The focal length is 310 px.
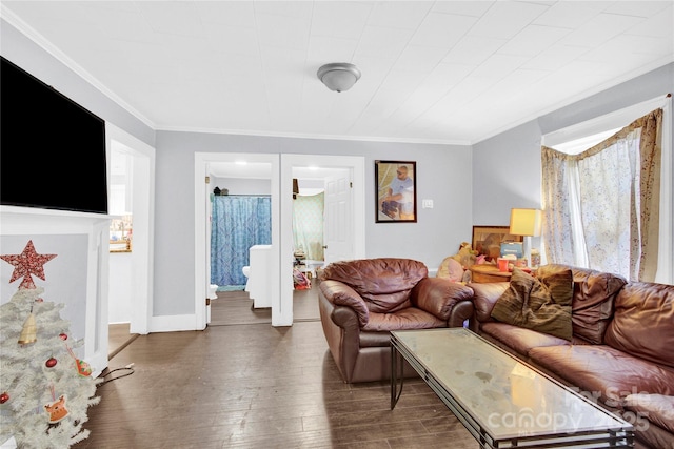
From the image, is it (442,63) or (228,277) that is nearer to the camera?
(442,63)

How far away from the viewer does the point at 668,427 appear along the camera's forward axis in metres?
1.29

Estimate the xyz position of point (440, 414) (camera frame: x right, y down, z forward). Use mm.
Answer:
(688, 1264, 2039)

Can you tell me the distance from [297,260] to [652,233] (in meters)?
5.59

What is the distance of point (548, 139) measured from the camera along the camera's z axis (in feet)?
10.4

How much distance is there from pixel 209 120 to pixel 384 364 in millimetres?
3137

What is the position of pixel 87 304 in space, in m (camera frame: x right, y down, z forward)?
(-1.98, 0.64, 2.45)

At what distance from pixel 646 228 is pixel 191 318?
4.48m

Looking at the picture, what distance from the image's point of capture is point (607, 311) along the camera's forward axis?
219 centimetres

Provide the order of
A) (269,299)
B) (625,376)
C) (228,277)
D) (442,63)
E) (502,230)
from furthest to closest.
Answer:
(228,277) > (269,299) > (502,230) > (442,63) > (625,376)

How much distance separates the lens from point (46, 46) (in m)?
2.02

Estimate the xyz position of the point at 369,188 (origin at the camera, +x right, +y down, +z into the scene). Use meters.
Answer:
(0.44, -0.49, 4.21)

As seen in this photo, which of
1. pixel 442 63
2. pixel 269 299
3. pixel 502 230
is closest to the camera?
pixel 442 63

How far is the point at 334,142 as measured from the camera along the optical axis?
414 cm

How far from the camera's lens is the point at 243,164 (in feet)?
18.9

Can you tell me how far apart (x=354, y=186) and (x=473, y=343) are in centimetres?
259

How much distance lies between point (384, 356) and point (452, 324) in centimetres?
62

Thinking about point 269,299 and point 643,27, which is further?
point 269,299

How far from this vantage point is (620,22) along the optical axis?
71.9 inches

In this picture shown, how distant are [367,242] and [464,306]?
1.83m

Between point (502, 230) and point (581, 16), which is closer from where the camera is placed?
point (581, 16)

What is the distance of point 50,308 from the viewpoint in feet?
5.30

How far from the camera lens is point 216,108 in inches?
125
